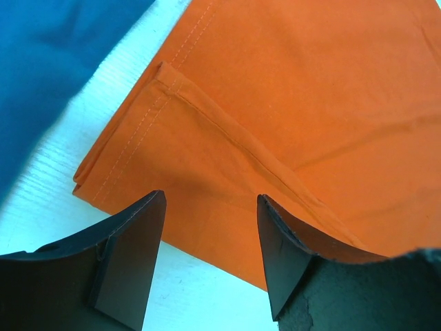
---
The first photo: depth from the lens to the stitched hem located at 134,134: 17.9 cm
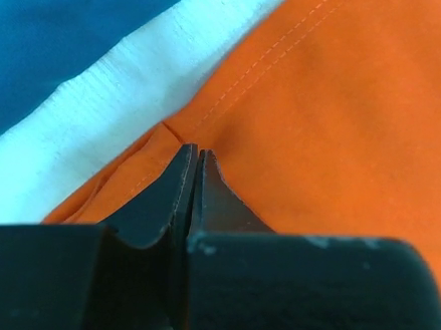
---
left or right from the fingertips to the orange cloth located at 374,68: right
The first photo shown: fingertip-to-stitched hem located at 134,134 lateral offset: left by 5.1 cm
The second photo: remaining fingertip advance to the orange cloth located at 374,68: 4.9 cm
